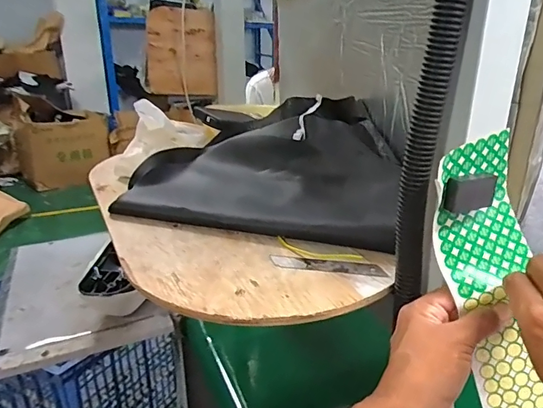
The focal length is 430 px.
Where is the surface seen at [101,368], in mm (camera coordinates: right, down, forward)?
(-494, 479, 1314)

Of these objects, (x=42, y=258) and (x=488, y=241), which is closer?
(x=488, y=241)

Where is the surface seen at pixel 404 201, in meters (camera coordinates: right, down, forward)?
(0.102, -0.002, 0.325)

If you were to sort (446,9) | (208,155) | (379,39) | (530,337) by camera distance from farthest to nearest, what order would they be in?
(208,155)
(379,39)
(446,9)
(530,337)

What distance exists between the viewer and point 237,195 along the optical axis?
1.598ft

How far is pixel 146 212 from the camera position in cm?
47.3

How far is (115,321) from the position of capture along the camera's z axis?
0.887 meters

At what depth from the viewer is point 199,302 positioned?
344 millimetres

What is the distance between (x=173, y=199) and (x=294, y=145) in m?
0.156

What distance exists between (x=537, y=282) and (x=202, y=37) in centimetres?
67.6

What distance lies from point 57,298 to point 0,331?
4.16 inches

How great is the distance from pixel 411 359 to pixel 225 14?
2.074 ft

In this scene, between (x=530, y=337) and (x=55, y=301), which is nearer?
(x=530, y=337)

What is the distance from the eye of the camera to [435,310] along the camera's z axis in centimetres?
31.1

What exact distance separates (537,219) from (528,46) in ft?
0.506

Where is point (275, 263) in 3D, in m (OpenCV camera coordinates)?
(0.003, 0.053, 0.390)

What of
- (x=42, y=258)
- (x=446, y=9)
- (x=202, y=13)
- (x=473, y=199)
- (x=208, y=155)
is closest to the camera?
(x=446, y=9)

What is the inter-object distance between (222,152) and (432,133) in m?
0.325

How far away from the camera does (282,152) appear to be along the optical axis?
0.538 meters

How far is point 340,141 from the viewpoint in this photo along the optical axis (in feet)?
1.637

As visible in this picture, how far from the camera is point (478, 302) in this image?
1.019 ft

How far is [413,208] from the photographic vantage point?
0.326 meters

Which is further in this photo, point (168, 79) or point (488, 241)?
point (168, 79)
